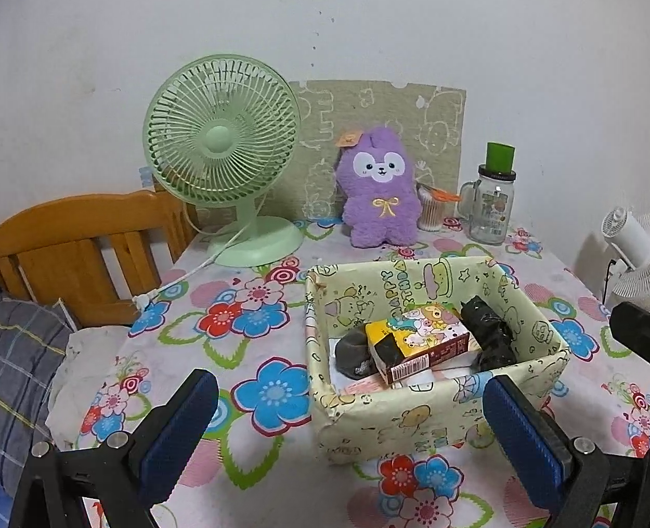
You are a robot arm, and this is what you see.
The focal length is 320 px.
Input: what is distance of the surface at x=441, y=317 to the camera
In cm, please.
Output: ~24.7 centimetres
Input: How far apart, point to point, are the surface at x=557, y=86 and the surface at x=309, y=34 in cm?
Output: ~55.0 centimetres
Input: Q: distance between the surface at x=600, y=225 and the surface at x=412, y=175 in cm?
Output: ~64.1 centimetres
Input: What's the distance between the surface at x=305, y=203 and the surface at x=441, y=317 in cm?
Output: ~45.8 centimetres
Input: Quick one: depth of the surface at x=309, y=34 in cm?
Output: ~48.1 centimetres
Input: Estimate the camera's range to the surface at x=250, y=348. In cm, please.
Output: ~34.6 centimetres
